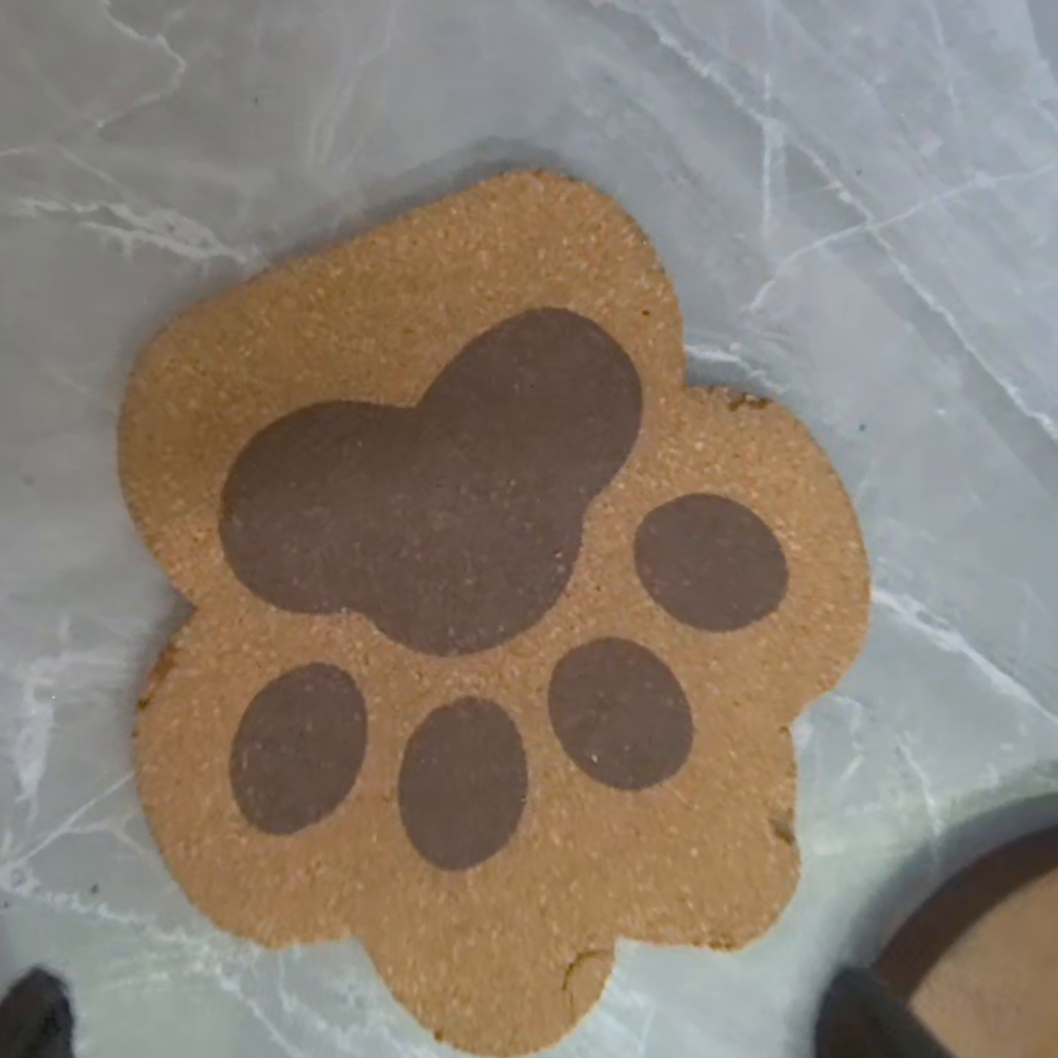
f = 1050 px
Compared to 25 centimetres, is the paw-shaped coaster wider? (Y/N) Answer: N.
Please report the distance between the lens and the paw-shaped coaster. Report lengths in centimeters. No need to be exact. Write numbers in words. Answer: Sixteen centimetres.
